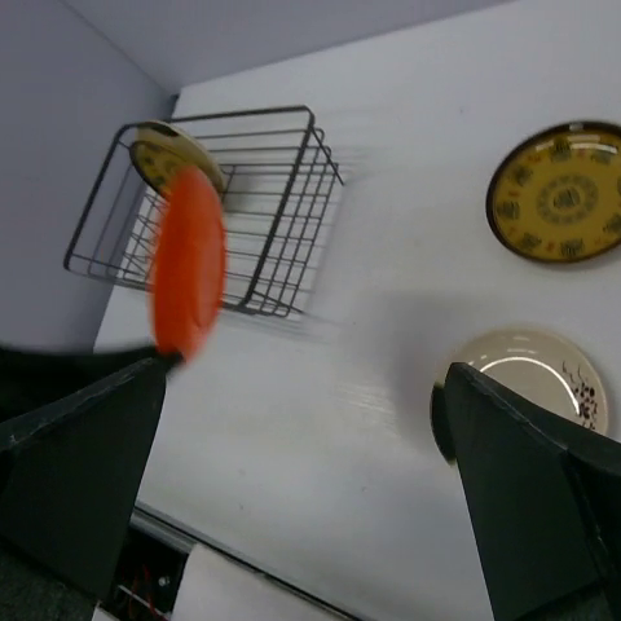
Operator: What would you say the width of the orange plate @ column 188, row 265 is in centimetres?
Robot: Looks like 4.9 centimeters.
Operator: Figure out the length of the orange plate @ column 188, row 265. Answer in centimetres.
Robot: It comes to about 12.6 centimeters.
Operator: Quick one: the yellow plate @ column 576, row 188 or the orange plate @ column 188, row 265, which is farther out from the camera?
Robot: It's the yellow plate.
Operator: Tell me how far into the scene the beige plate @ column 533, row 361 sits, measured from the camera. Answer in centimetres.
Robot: 46.1 centimeters or so.
